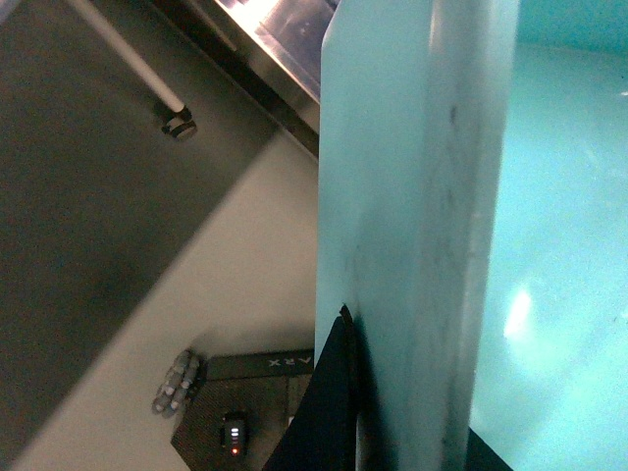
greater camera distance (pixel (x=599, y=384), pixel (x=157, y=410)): pixel (x=157, y=410)
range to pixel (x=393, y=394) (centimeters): 7.1
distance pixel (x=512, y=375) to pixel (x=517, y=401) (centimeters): 1.3
